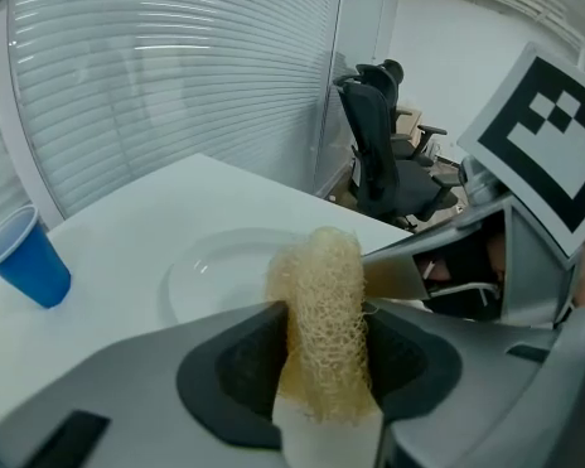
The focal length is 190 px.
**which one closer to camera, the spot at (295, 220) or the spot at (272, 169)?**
spot at (295, 220)

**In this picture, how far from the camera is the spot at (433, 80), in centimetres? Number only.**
169.6

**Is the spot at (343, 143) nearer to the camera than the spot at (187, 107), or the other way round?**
spot at (187, 107)

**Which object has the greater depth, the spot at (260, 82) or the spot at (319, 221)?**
spot at (260, 82)

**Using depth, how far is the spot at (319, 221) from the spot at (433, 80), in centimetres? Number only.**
322.1

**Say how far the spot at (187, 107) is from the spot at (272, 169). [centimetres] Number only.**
45.5

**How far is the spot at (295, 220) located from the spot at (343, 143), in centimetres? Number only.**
157.2

